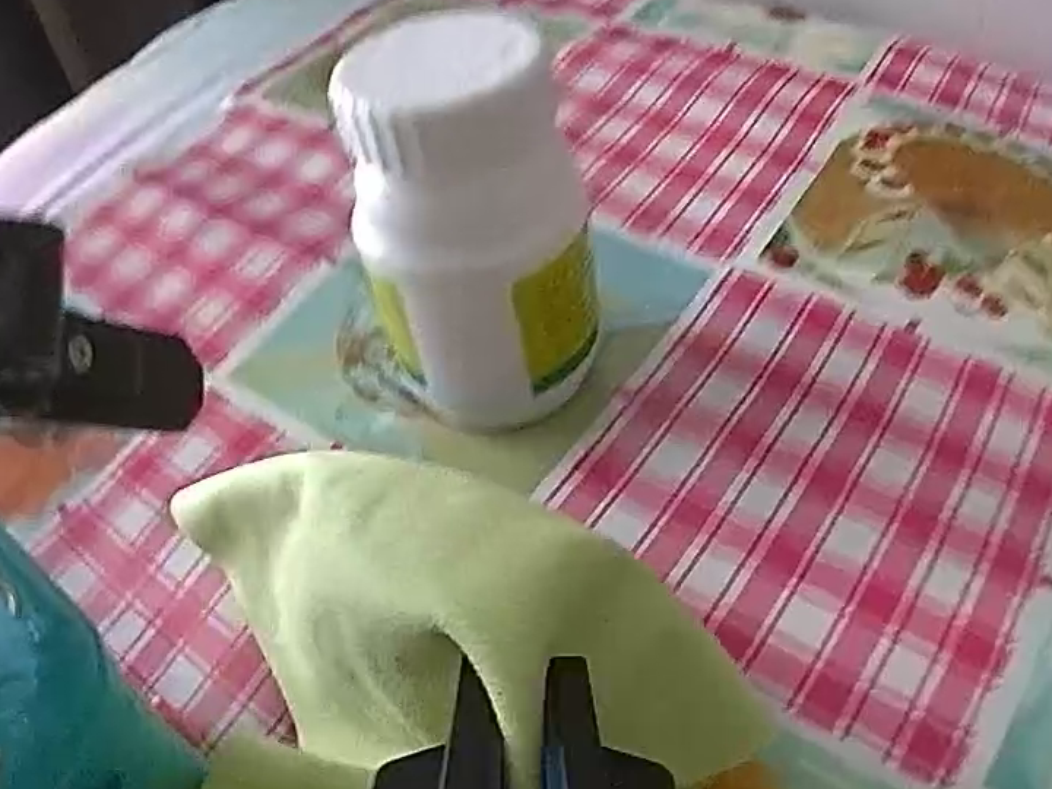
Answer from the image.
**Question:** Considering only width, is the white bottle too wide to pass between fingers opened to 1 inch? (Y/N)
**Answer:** Y

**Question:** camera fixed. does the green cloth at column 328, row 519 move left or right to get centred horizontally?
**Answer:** right

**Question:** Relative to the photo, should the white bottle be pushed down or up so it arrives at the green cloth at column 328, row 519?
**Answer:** down

